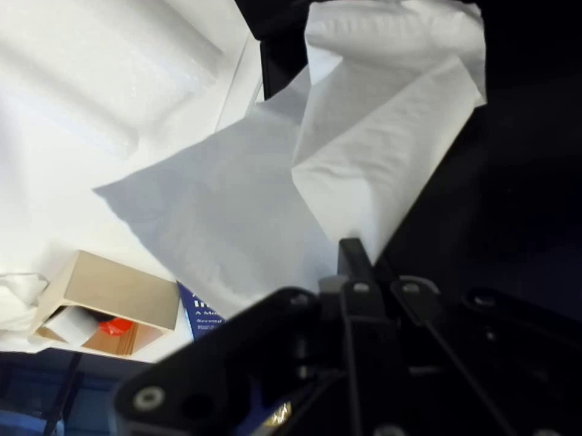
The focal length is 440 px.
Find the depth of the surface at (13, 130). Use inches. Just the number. 14
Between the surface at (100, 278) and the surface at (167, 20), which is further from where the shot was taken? surface at (100, 278)
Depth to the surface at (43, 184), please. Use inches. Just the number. 16
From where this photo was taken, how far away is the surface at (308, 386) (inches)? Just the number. 5
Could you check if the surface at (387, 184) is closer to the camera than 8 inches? yes
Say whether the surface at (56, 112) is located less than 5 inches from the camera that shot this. no
